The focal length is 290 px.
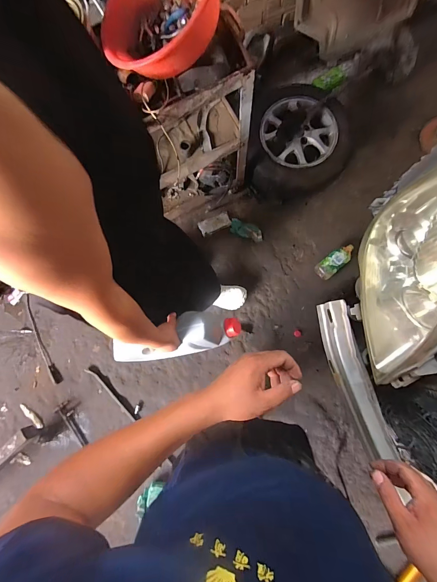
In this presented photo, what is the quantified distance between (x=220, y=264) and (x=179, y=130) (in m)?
0.662

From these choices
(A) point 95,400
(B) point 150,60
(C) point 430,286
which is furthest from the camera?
(A) point 95,400

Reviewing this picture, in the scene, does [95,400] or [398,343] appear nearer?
[398,343]

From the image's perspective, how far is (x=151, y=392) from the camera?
1.477 meters

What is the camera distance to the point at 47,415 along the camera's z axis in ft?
4.763

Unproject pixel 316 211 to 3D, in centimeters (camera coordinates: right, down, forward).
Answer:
(51.6, -42.0, 153.8)

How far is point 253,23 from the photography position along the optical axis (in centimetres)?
140.9

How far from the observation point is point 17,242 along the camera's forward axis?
0.747 ft

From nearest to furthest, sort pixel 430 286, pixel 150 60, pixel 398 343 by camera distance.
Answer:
pixel 430 286, pixel 398 343, pixel 150 60

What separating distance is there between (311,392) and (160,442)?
1.196 meters

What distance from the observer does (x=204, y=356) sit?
4.874 ft

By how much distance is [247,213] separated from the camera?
156.8cm

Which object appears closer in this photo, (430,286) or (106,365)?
(430,286)

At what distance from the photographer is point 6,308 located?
5.228 feet

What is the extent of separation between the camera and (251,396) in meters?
0.401

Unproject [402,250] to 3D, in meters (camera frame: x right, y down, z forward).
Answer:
(0.387, -0.084, 0.610)

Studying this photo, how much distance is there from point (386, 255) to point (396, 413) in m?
0.431

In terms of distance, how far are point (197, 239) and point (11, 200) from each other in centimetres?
138.4

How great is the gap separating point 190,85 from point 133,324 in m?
0.741

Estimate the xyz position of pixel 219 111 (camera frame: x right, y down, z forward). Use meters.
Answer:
(0.005, -0.731, 1.183)

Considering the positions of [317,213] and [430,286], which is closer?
[430,286]

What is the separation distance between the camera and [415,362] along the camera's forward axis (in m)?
0.577

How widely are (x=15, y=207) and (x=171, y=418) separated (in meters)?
0.309
